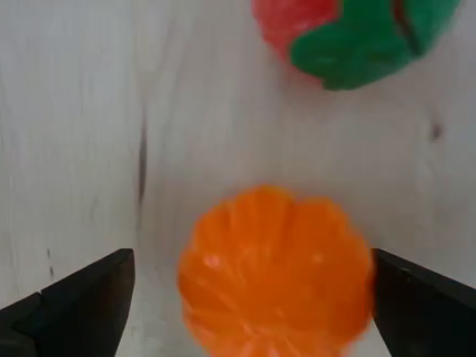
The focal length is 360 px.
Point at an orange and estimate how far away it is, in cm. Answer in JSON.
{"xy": [275, 279], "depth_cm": 8.5}
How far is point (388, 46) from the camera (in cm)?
7.0
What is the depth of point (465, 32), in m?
0.096
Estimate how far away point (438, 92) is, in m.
0.099
